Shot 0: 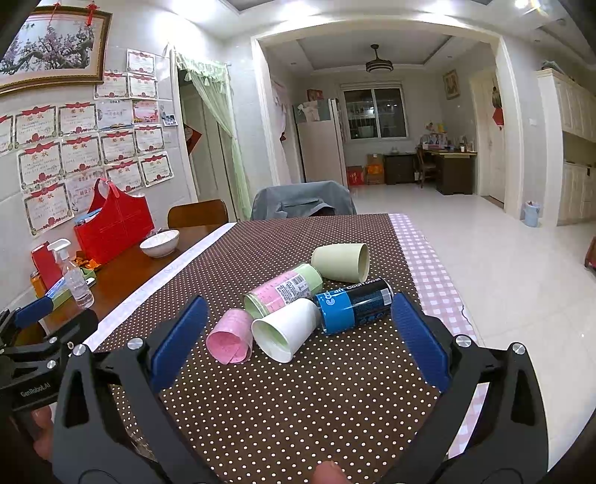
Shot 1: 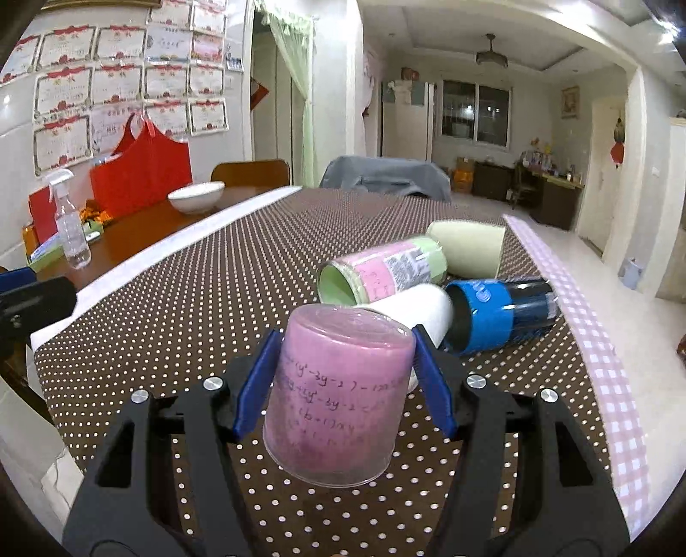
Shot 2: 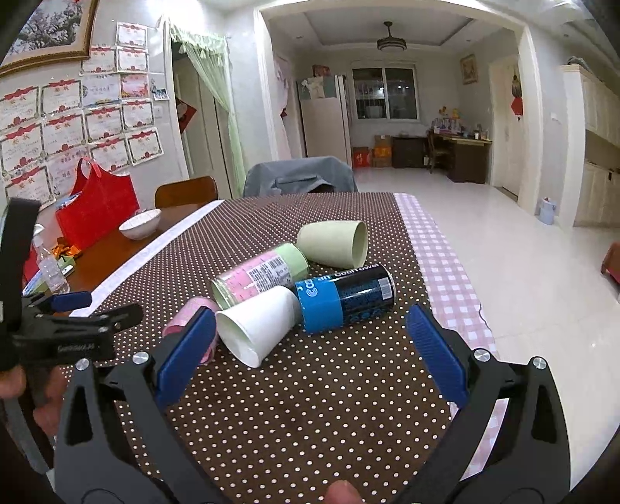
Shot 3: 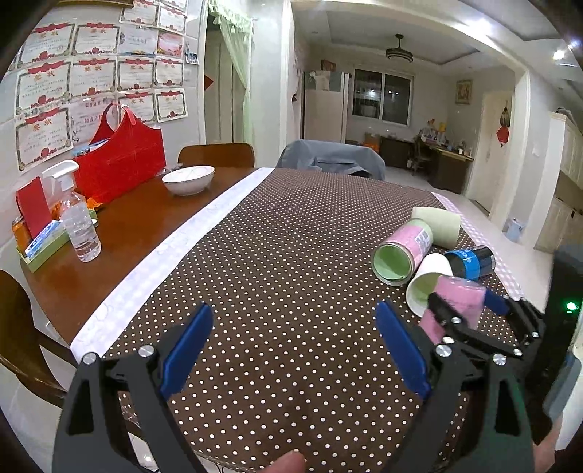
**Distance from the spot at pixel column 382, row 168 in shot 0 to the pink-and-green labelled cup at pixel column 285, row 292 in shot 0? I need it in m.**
4.858 m

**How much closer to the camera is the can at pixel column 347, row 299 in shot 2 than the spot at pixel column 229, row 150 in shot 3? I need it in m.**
0.751 m

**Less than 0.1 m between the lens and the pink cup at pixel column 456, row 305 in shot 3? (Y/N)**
N

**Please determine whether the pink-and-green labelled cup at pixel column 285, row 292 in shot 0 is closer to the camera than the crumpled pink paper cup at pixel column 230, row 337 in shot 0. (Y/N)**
N

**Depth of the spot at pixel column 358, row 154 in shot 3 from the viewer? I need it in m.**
0.984 m

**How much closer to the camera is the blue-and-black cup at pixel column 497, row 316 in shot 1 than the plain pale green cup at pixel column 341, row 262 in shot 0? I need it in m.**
0.237 m

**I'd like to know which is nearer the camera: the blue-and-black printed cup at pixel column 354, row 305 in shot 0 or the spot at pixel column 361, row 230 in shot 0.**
The blue-and-black printed cup at pixel column 354, row 305 in shot 0

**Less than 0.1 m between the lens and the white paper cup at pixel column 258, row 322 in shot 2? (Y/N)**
N

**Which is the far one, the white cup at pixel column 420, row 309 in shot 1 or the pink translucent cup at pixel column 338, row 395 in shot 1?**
The white cup

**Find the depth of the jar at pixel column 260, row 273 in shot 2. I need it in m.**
0.307 m

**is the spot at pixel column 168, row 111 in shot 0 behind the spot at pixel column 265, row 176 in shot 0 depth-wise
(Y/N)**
N

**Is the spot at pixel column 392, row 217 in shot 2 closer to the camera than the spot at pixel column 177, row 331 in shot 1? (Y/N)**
N

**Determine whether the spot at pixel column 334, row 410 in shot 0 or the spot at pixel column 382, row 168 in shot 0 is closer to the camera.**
The spot at pixel column 334, row 410 in shot 0

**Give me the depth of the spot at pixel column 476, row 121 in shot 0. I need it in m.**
2.626 m

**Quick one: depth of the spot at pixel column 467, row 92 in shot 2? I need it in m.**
3.183 m

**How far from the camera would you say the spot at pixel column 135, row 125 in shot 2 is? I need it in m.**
1.047 m

